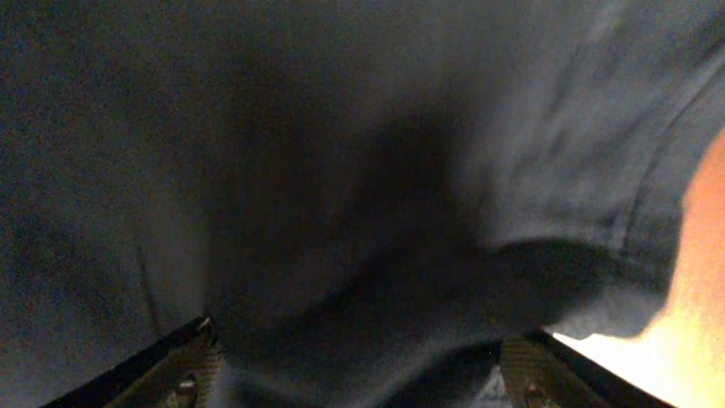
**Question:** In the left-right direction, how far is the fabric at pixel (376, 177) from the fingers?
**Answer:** 0.005 m to the right

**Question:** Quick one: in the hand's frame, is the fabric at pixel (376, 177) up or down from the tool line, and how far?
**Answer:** 0.036 m up

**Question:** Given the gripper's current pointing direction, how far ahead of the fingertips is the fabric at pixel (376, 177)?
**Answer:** 0.021 m

